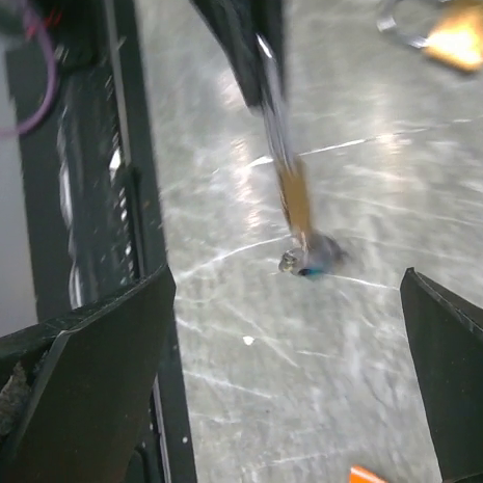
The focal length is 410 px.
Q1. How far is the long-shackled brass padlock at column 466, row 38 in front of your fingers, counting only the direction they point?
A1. That'd be 0.299 metres.

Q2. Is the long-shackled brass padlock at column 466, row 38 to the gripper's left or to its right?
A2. Right, I think.

